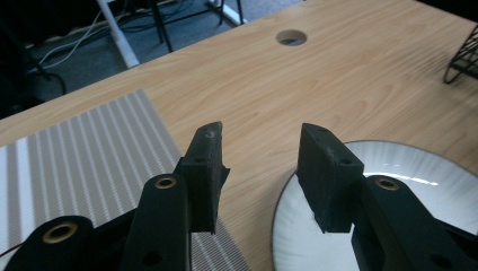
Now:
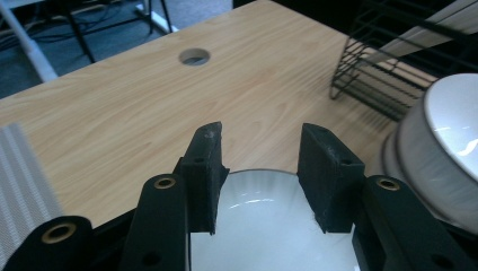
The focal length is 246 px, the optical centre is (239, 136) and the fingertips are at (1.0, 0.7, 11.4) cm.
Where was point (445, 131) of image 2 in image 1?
out of view
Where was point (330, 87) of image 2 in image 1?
[445, 71]
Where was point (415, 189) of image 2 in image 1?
out of view
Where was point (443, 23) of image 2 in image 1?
out of view
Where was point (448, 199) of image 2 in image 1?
out of view
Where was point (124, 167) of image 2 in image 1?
[237, 132]
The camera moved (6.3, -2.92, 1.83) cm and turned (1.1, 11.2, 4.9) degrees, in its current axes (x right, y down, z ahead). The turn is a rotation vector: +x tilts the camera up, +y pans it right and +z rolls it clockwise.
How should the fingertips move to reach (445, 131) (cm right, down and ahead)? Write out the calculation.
Match in image 1: out of view, so can't triangulate
Depth ~ 13.8 cm
Right of the camera ~ 11.8 cm
Down from the camera ~ -0.3 cm
From the fingertips = (right, down, depth) - fingertips = (11.8, -0.3, 13.8) - (1.0, 0.7, 11.4) = (10.8, -1.0, 2.4) cm
Between the fingers? no
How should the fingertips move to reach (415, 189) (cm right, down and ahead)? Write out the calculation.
Match in image 1: out of view, so can't triangulate
Depth ~ 16.1 cm
Right of the camera ~ 11.7 cm
Down from the camera ~ 3.5 cm
From the fingertips = (right, down, depth) - fingertips = (11.7, 3.5, 16.1) - (1.0, 0.7, 11.4) = (10.7, 2.8, 4.7) cm
Between the fingers? no
